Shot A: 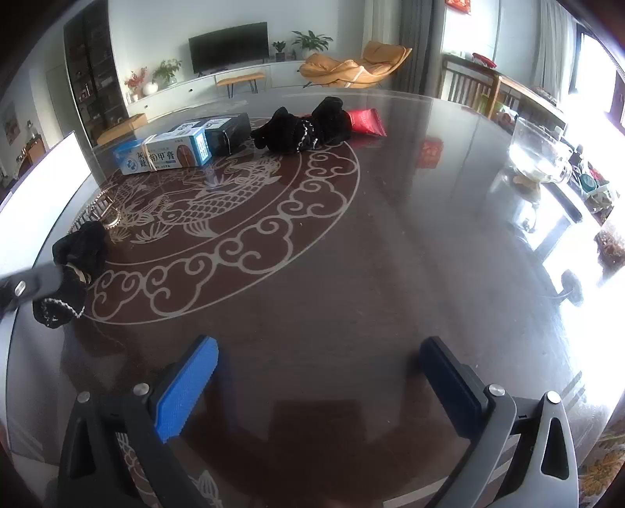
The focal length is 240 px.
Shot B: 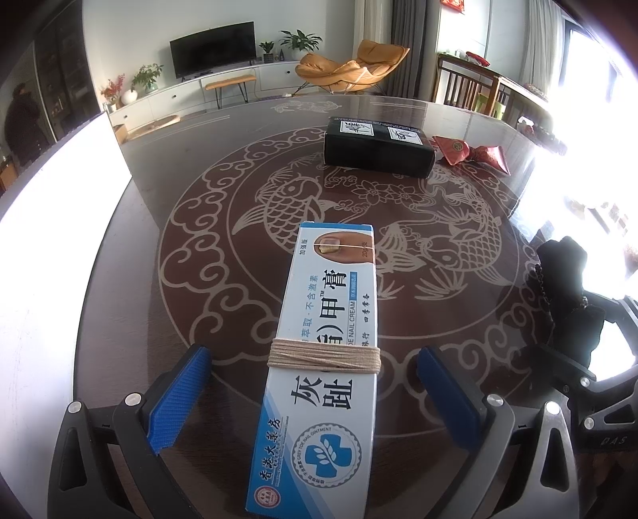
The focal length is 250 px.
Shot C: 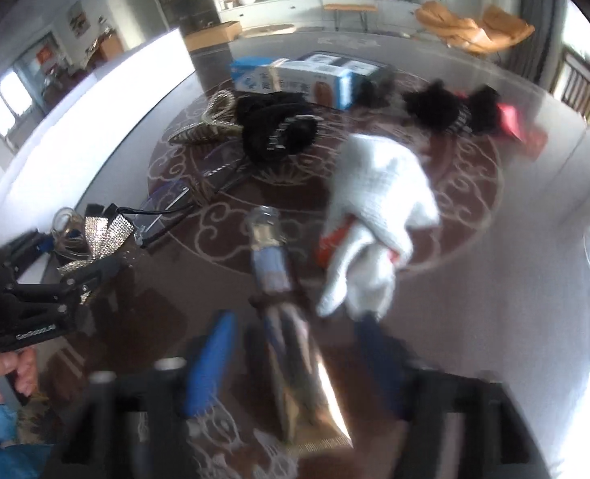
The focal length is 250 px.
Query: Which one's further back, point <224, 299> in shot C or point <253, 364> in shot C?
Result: point <224, 299> in shot C
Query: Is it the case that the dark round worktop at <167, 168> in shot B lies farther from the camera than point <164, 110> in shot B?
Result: No.
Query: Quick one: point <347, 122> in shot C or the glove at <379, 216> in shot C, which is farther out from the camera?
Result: point <347, 122> in shot C
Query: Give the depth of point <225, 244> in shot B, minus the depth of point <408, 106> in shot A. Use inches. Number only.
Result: -8.5
